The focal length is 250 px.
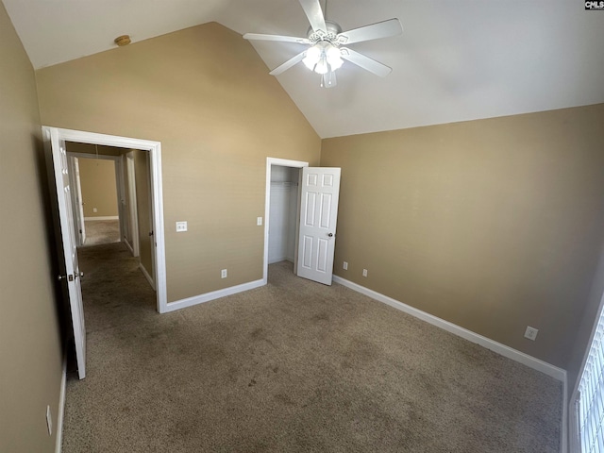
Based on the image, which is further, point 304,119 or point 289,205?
point 289,205

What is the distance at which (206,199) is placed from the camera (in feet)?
10.6

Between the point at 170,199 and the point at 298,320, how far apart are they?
2.14 m

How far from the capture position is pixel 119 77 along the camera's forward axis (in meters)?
2.45

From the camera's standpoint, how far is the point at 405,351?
2.68 metres

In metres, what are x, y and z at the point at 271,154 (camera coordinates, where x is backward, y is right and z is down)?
(-3.76, -0.46, -1.09)

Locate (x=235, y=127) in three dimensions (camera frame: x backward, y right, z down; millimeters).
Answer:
(-3312, -883, -1309)

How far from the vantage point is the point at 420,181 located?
10.6 feet

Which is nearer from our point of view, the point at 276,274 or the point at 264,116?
the point at 264,116

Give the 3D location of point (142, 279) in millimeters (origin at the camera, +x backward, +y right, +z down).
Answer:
(-4059, -2601, 867)

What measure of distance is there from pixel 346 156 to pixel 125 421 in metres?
3.93

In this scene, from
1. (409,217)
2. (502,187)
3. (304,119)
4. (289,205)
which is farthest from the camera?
(289,205)

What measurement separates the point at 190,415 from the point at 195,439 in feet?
0.65

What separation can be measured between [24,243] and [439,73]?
3405 mm

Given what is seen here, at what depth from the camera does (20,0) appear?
3.99ft

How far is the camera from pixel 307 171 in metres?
4.23

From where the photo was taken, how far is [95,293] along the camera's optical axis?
354cm

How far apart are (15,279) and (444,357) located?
337 cm

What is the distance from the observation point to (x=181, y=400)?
77.1 inches

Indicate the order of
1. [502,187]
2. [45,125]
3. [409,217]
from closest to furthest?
[45,125], [502,187], [409,217]

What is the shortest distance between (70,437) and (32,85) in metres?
2.52

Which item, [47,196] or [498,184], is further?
[498,184]

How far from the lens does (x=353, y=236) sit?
4.09 m
